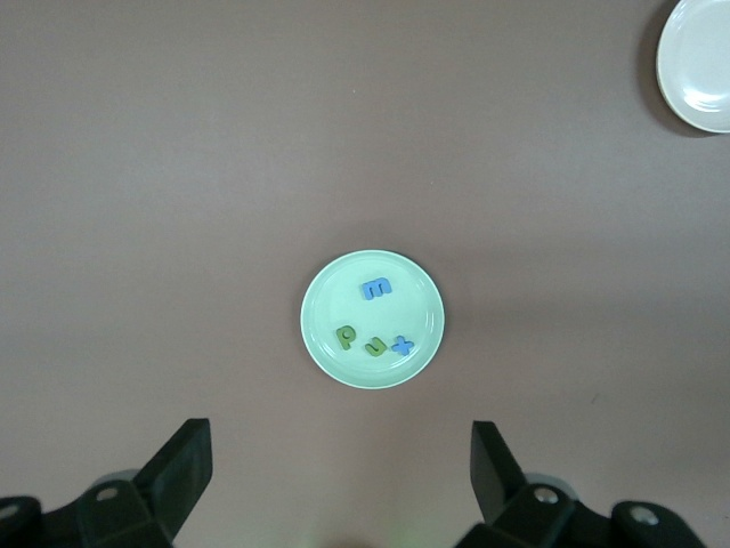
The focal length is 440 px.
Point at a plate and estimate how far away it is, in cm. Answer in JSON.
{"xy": [373, 305], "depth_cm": 63.5}
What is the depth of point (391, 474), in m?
0.68
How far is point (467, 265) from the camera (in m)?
0.63
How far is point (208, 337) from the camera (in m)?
0.64
